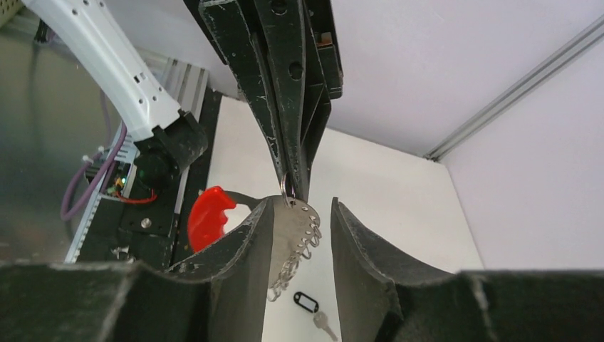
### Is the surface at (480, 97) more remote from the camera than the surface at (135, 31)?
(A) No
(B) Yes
(B) Yes

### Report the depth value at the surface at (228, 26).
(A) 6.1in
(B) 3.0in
(A) 6.1in

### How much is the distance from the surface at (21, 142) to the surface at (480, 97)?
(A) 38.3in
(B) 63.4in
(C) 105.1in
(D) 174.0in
(A) 38.3in

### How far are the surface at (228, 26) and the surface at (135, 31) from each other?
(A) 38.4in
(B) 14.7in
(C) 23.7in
(C) 23.7in

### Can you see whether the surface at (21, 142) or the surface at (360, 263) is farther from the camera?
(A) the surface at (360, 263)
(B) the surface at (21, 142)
(B) the surface at (21, 142)

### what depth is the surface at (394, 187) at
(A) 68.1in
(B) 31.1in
(B) 31.1in

